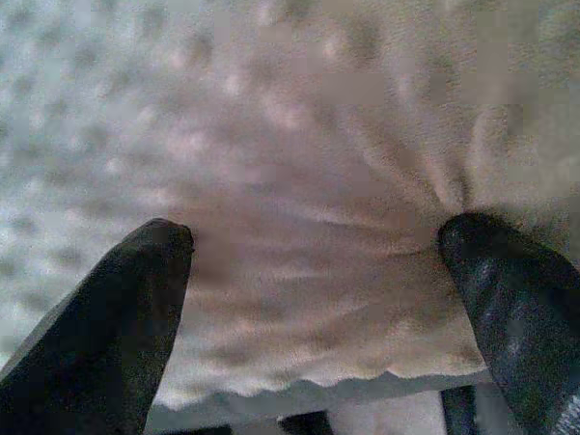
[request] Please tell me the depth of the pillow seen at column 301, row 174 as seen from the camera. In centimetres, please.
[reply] 9.6
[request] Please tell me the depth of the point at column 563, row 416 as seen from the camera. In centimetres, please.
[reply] 6.0
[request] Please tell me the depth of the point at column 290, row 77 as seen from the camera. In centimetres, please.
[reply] 9.4
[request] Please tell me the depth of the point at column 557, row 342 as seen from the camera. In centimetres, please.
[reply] 6.2
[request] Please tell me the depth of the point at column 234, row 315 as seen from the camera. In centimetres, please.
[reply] 10.5
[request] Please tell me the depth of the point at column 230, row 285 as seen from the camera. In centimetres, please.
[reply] 10.3
